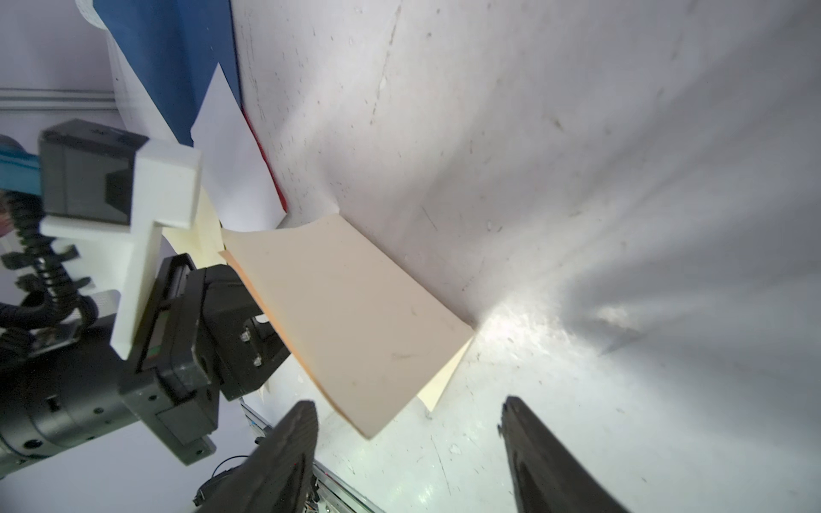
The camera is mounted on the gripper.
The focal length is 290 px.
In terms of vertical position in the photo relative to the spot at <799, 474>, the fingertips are further up.
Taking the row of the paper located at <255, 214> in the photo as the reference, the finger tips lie below it.
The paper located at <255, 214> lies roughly 244 mm from the fingertips.
